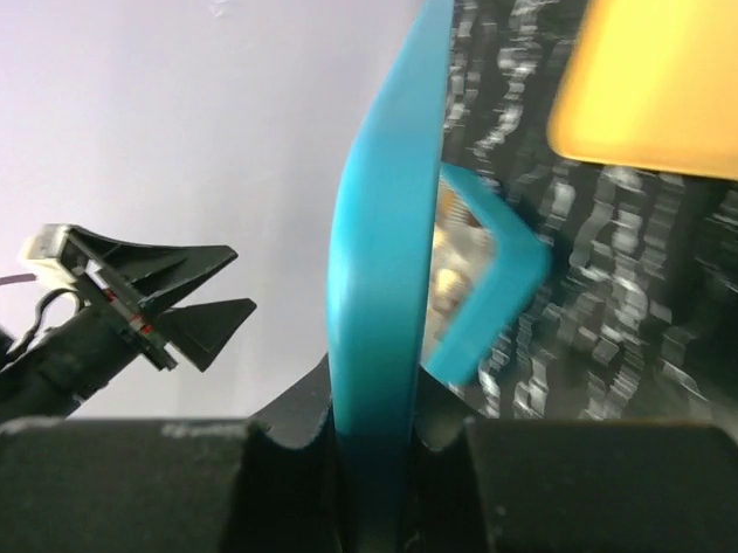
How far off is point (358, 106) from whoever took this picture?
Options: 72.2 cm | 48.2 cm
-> 72.2 cm
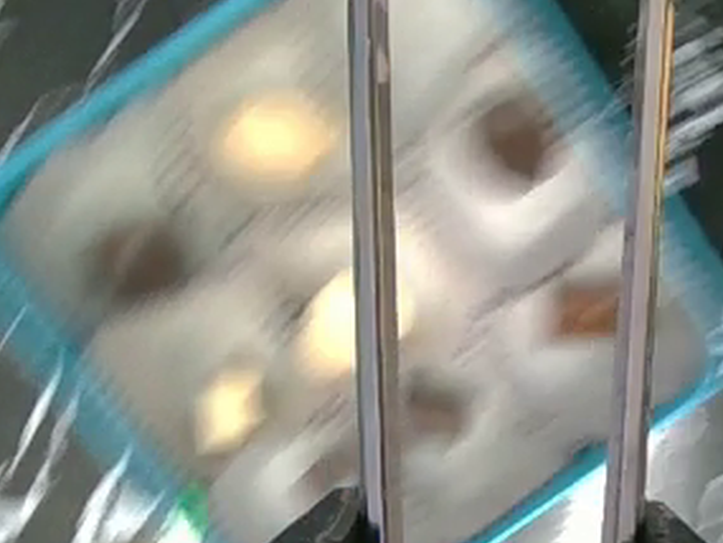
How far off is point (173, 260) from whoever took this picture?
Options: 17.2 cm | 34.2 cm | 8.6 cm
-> 34.2 cm
